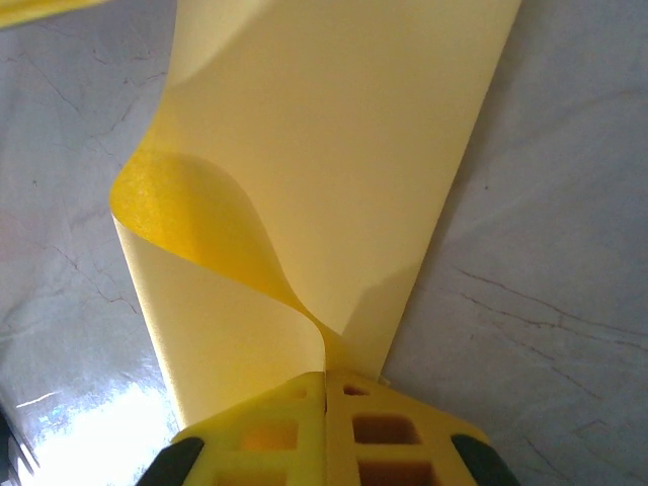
[request] distance from camera to point (34,213) in centimetres? Return JSON.
[reply] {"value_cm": 20.0}
[request] Quick check: how far is point (34,213) from point (114,308) in centimetres? Return JSON.
[reply] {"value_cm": 8.5}
[request] How far from the camera would you say the sheet at pixel (334,132) is in centimetres? Return JSON.
[reply] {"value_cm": 8.5}
[request] Point (474,93) — depth in centimetres? Return JSON.
[reply] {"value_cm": 6.8}
[request] From the camera, how far is point (314,50) in centimetres? Return JSON.
[reply] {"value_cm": 8.5}
[request] Which sits in front relative to the camera, point (553,277) or point (114,308)? Return JSON.
[reply] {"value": "point (553,277)"}
[request] Tell me how far it is between point (488,249) and the sheet at pixel (334,132). Use centimetres. Return JSON.
[reply] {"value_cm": 3.9}
[request] depth from camera for point (488,249)
Use centimetres. Return JSON.
[reply] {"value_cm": 7.0}
